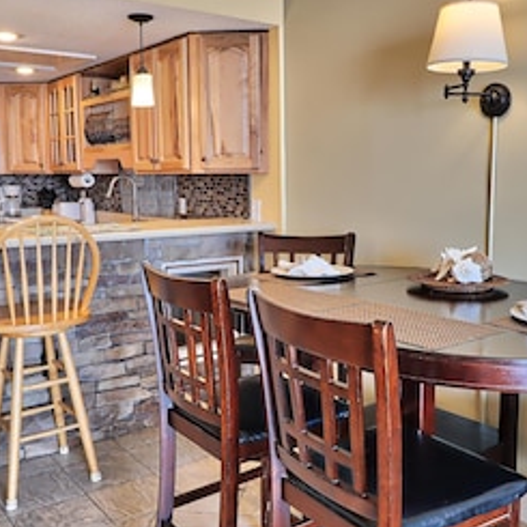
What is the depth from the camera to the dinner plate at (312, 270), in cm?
229.5
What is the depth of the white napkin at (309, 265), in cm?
230.3
